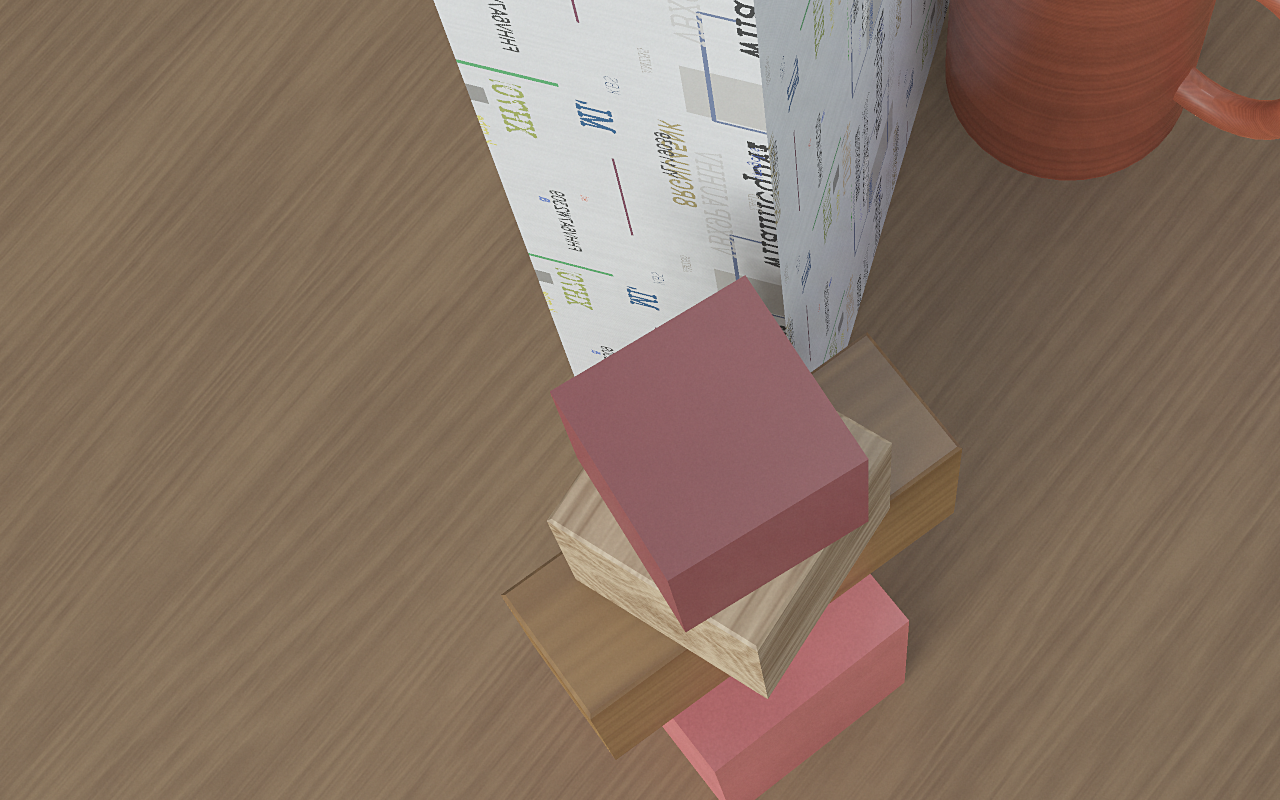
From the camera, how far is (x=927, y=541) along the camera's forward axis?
590 mm

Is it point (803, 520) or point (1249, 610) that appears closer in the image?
point (803, 520)

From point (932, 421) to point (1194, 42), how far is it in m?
0.153

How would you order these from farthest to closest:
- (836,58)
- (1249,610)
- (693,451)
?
(1249,610), (836,58), (693,451)

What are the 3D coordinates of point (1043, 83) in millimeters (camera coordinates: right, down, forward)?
(100, -78, 567)

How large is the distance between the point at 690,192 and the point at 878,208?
18.2 centimetres

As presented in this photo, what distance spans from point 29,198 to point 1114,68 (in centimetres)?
30.2

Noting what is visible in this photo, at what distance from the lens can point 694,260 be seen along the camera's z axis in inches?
17.86

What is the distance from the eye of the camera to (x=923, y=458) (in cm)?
47.1

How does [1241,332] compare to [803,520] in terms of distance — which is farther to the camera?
[1241,332]

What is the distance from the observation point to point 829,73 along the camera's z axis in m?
0.440

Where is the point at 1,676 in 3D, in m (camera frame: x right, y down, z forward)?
(-0.168, 0.073, 0.602)

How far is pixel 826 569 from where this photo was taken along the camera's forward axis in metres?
0.436

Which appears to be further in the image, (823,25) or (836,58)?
(836,58)

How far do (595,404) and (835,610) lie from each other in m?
0.142

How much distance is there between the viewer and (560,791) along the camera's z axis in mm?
578

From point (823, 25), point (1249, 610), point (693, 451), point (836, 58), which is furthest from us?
point (1249, 610)

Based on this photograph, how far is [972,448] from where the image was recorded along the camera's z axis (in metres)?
0.596

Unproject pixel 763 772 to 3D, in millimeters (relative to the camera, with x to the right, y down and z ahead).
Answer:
(30, 89, 549)

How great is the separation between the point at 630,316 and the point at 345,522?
5.55 inches

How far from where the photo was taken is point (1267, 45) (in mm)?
624

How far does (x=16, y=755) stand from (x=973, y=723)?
247 mm

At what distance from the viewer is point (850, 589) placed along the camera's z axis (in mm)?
516
